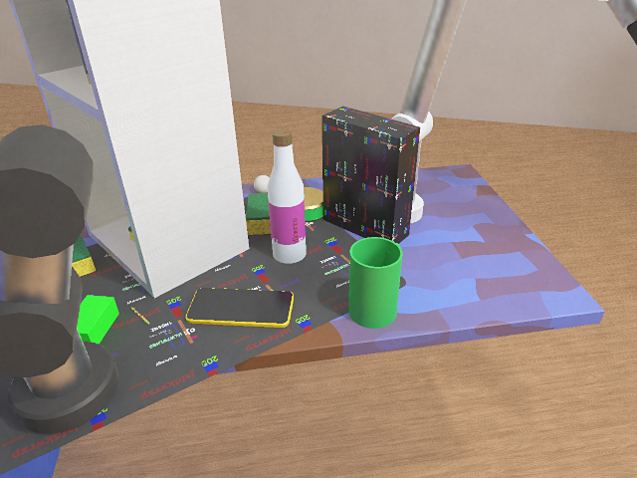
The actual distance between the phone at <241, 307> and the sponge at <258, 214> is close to 9 inches.
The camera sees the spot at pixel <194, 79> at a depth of 27 inches.
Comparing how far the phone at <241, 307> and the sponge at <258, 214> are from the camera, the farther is the sponge.
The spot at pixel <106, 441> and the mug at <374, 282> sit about 46 inches from each other.
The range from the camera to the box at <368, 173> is 34 inches.
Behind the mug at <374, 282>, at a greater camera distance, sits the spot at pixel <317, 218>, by 11 inches.
